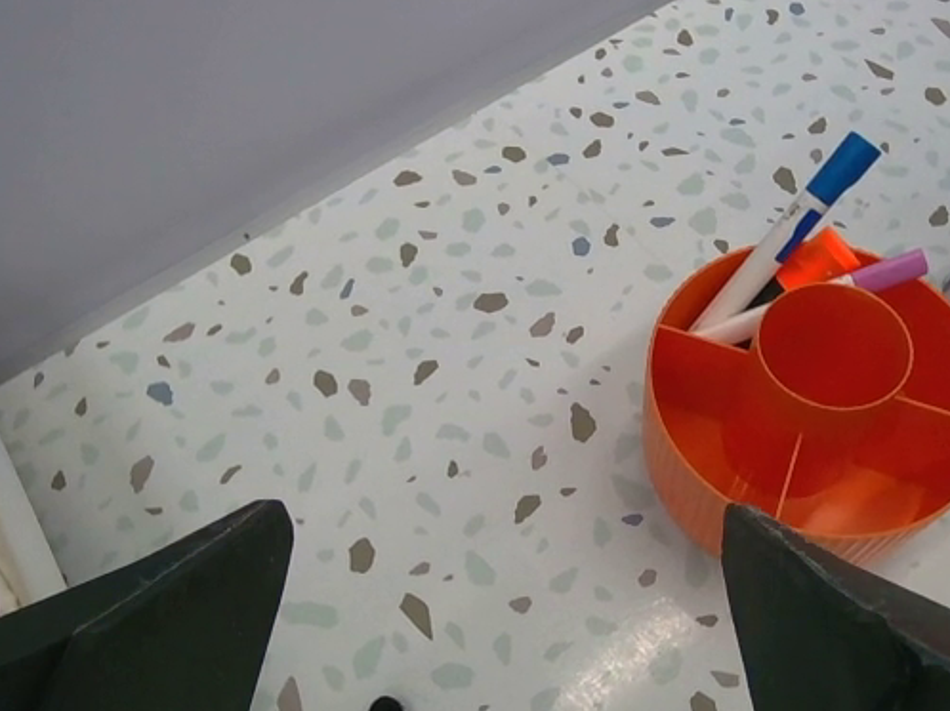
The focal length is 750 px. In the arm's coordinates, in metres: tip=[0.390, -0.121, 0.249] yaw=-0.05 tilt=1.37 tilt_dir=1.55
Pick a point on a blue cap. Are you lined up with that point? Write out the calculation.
Blue cap: pixel (857, 153)
Spot straight below the gripper: (569, 698)
Error right in the picture: about 0.138 m
Error up in the picture: about 0.201 m
Picture right, in the arm's axes = (cos(yaw), sin(yaw)) = (cos(-0.05), sin(-0.05)) = (0.999, -0.050)
Picture up, in the arm's axes = (-sin(yaw), cos(yaw)) = (0.050, 0.999)
Move = error right * picture right + error up * picture up = 0.138 * (0.999, -0.050) + 0.201 * (0.050, 0.999) = (0.148, 0.194) m
New position = tip + move = (0.390, -0.121) + (0.148, 0.194) = (0.538, 0.073) m
Distance to move = sqrt(0.148^2 + 0.194^2) = 0.244 m
Lined up (within 0.02 m)? 0.244 >= 0.02, so no
